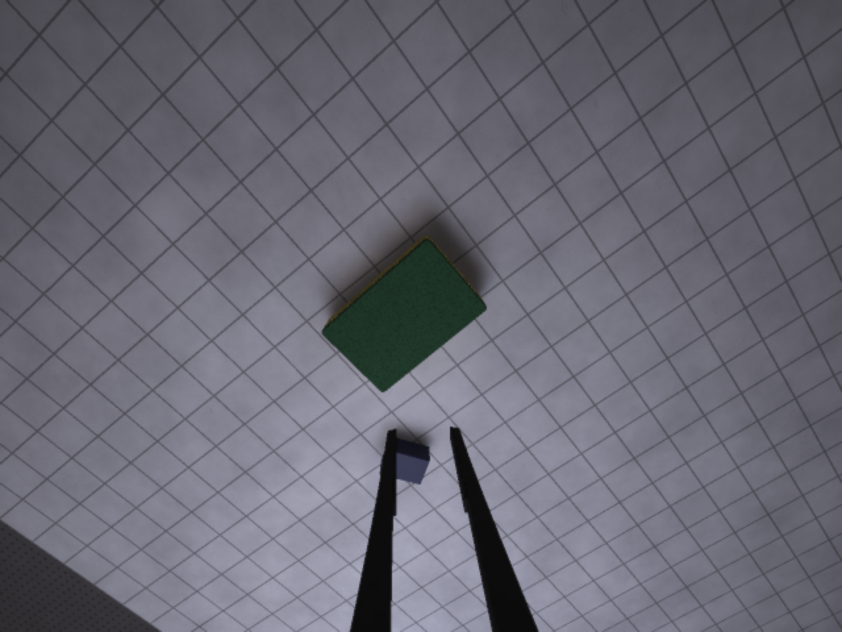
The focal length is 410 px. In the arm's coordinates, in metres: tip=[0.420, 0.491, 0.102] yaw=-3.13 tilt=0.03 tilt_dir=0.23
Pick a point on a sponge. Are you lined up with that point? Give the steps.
Sponge: pixel (404, 315)
Spot straight below the gripper: (417, 317)
Error right in the picture: about -0.010 m
Error up in the picture: about 0.002 m
Picture right, in the arm's axes = (cos(yaw), sin(yaw)) = (cos(-3.13), sin(-3.13)) = (-1.000, -0.012)
Picture up, in the arm's axes = (-sin(yaw), cos(yaw)) = (0.012, -1.000)
Move = error right * picture right + error up * picture up = -0.010 * (-1.000, -0.012) + 0.002 * (0.012, -1.000) = (0.010, -0.002) m
New position = tip + move = (0.420, 0.491) + (0.010, -0.002) = (0.430, 0.489) m
Distance to move = sqrt(0.010^2 + (-0.002)^2) = 0.010 m
Lined up (within 0.02 m)? 0.010 < 0.02, so yes
